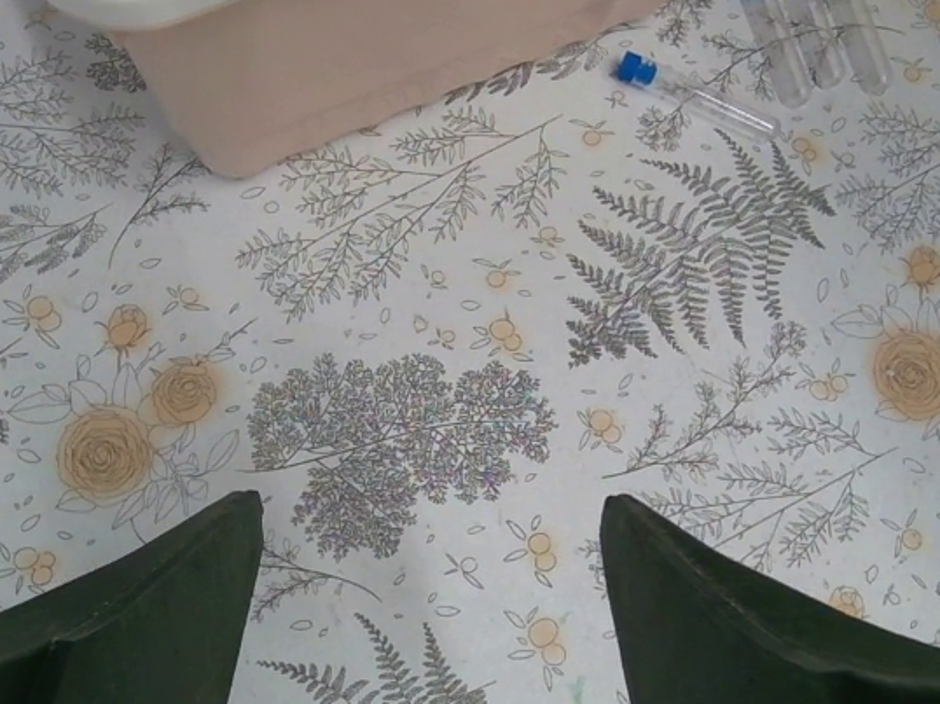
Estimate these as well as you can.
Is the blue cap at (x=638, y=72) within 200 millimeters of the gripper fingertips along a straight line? No
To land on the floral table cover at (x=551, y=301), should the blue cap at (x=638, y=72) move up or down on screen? Down
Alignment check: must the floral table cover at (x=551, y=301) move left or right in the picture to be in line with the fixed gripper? Left
